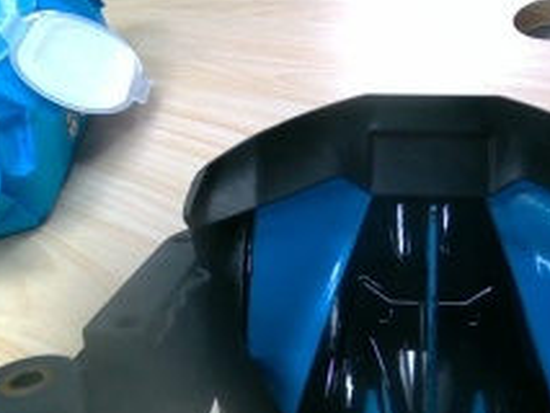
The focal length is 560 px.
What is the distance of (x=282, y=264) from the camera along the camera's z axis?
7.7 centimetres

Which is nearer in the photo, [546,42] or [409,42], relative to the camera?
[546,42]

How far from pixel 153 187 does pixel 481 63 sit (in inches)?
7.22

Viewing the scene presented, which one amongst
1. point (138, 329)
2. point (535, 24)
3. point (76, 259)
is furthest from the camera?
point (535, 24)

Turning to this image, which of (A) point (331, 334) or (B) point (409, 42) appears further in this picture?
(B) point (409, 42)

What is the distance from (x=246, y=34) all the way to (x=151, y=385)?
35.3 cm

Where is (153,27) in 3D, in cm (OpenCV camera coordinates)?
(-8.9, -13.5, 44.7)

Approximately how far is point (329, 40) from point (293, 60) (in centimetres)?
2.8

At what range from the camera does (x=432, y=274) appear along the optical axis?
75 mm

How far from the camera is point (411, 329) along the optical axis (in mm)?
76

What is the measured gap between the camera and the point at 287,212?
78mm

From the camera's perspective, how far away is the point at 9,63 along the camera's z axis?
30.7 centimetres

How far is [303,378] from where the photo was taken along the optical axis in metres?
0.077

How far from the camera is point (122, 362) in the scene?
0.221 ft

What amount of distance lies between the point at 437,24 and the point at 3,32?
237mm

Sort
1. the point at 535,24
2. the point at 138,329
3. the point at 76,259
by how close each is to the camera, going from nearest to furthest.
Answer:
1. the point at 138,329
2. the point at 76,259
3. the point at 535,24

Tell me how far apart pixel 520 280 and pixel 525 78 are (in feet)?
0.757

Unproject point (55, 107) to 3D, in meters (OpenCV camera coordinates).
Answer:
(-0.111, -0.051, 0.312)

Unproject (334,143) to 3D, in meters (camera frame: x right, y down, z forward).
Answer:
(0.008, -0.008, 0.074)

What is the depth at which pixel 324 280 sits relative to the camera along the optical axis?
0.076 m

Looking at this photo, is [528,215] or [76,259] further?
[76,259]

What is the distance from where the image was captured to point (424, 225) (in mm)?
74

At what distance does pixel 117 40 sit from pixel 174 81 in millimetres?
40
